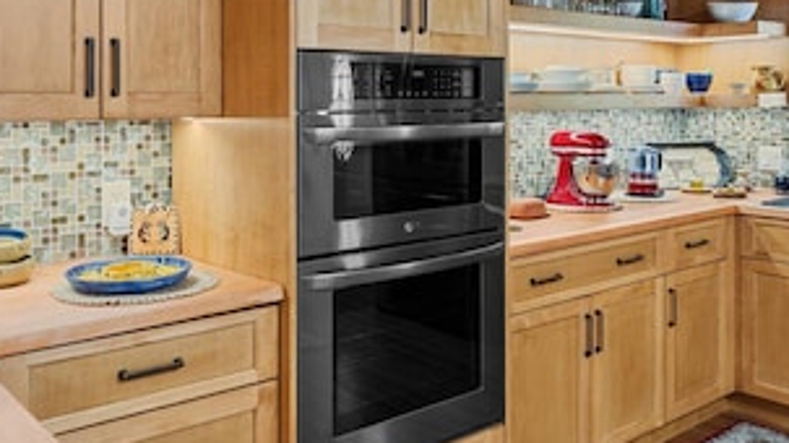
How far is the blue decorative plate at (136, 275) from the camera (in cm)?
227.0
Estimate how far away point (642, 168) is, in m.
4.080
